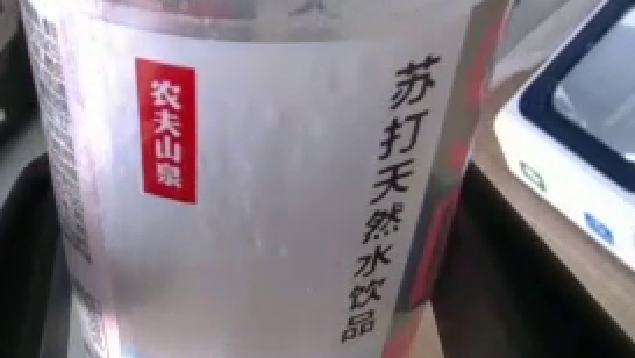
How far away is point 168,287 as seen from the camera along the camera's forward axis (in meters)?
0.090

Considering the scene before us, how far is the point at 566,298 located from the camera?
0.097 metres

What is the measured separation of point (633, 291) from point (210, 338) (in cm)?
35.2

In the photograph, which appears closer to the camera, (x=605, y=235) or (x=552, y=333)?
(x=552, y=333)

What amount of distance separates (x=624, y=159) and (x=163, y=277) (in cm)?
32.4

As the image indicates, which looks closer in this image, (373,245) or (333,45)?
(333,45)

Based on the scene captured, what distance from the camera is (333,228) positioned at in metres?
0.086

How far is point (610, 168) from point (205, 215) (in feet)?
1.068

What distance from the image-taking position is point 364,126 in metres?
0.077

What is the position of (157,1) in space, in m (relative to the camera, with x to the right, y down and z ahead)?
(-0.014, -0.016, 0.068)

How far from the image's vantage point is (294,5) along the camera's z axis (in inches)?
2.72

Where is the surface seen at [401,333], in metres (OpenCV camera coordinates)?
(0.011, 0.022, 0.111)

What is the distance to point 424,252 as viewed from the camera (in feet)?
0.332

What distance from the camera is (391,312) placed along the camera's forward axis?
0.340 feet

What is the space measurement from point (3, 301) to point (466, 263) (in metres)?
0.062

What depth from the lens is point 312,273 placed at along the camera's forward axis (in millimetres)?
90

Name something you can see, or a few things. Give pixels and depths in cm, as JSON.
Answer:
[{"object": "bottle", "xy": [294, 194], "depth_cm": 8.1}]

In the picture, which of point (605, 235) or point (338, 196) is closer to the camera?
point (338, 196)
